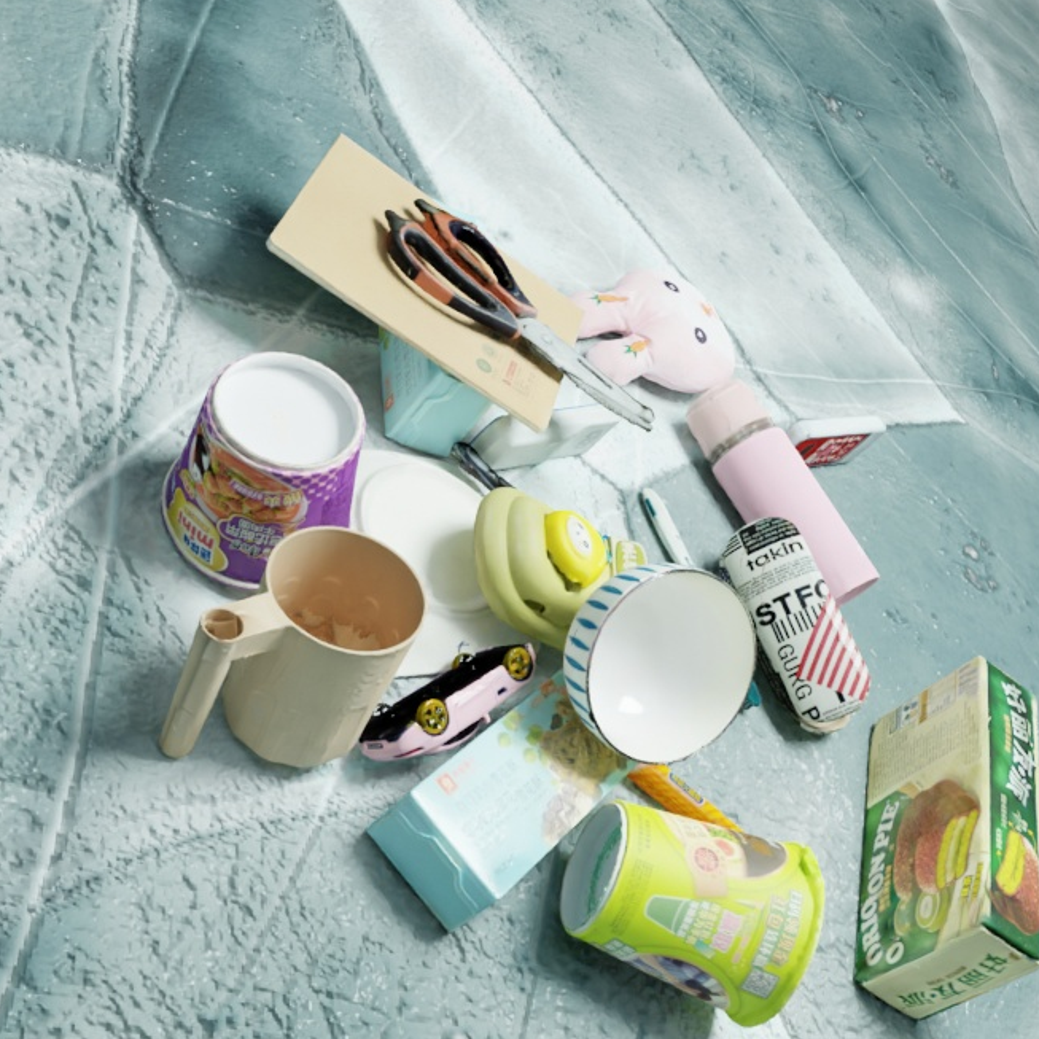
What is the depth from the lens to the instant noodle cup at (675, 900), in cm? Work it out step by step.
Edge pixels: (561, 880), (817, 945)
True size across the view ≈ 15.1 cm
Size in pixels = √((817 - 561)² + (945 - 880)²) = 264 px
Focal length ≈ 1460 px
Depth = focal length · true size / size in pixels = 1460 · 15.1 / 264 = 83.5 cm
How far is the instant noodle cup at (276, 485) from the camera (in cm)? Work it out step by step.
Edge pixels: (255, 352), (254, 589)
True size across the view ≈ 13.1 cm
Size in pixels = √((255 - 254)² + (589 - 352)²) = 237 px
Depth = focal length · true size / size in pixels = 1460 · 13.1 / 237 = 80.7 cm
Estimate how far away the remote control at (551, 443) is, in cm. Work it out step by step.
Edge pixels: (471, 442), (619, 422)
True size across the view ≈ 10.6 cm
Size in pixels = √((619 - 471)² + (442 - 422)²) = 149 px
Depth = focal length · true size / size in pixels = 1460 · 10.6 / 149 = 103.9 cm
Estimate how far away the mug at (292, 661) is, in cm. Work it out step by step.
Edge pixels: (161, 750), (406, 562)
True size across the view ≈ 15.8 cm
Size in pixels = √((406 - 161)² + (750 - 562)²) = 309 px
Depth = focal length · true size / size in pixels = 1460 · 15.8 / 309 = 74.7 cm
